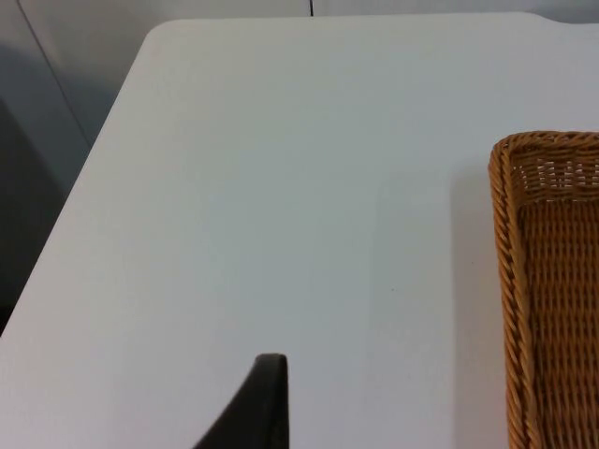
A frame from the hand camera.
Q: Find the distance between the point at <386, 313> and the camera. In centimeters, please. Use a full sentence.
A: Along the camera's viewing axis, the point at <386, 313> is 45.2 centimeters out.
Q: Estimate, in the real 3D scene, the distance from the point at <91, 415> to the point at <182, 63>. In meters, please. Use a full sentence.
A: A string stretched from the point at <91, 415> to the point at <182, 63> would measure 0.440 meters.
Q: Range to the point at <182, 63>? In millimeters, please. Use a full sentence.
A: Measured from the camera, the point at <182, 63> is 699 millimeters away.
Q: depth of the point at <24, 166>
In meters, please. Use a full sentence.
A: The distance between the lens and the point at <24, 166> is 1.011 meters.
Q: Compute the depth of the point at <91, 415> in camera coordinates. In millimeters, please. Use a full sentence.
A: In this image, the depth of the point at <91, 415> is roughly 418 millimeters.
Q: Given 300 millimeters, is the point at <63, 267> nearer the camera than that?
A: No
